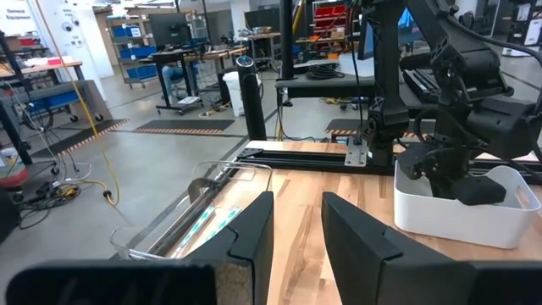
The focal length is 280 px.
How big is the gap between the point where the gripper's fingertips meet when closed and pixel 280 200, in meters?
0.504

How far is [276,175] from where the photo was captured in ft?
2.308

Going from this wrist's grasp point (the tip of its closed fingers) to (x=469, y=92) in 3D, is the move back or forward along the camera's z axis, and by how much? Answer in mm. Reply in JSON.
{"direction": "forward", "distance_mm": 279}

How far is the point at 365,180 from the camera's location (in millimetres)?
641

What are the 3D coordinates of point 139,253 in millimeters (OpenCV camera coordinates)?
(-175, 129, 355)

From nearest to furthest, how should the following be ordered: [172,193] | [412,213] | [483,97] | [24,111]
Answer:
[483,97], [412,213], [172,193], [24,111]

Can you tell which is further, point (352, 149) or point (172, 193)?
point (172, 193)

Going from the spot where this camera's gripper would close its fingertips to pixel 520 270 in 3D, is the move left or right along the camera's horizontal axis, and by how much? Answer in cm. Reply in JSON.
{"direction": "right", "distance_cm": 2.2}

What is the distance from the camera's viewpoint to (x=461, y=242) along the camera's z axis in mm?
443

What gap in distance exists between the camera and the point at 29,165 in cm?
285.7

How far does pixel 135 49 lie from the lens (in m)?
5.393

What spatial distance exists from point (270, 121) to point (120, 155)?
1.825 m

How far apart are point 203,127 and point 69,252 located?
2.237m

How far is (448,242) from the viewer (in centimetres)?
44.7

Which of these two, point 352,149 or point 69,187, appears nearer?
point 352,149

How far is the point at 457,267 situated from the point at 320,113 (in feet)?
12.312

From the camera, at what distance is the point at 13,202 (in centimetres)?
225.5

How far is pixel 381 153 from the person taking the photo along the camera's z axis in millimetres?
649

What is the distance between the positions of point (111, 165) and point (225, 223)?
2.984 m

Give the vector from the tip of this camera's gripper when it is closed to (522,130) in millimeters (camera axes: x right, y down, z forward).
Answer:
(309, -51, 238)

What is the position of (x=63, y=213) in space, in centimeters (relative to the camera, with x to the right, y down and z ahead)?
(-172.1, 48.2, 221.9)

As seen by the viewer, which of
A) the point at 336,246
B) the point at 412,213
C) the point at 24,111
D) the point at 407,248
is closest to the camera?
the point at 407,248

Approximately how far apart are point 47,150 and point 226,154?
2.253 m

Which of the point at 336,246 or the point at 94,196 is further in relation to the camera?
the point at 94,196

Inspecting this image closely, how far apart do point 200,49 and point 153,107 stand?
1.389m

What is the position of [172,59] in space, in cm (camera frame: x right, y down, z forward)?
(-152.8, -143.9, 412.6)

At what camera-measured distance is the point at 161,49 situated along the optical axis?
13.510ft
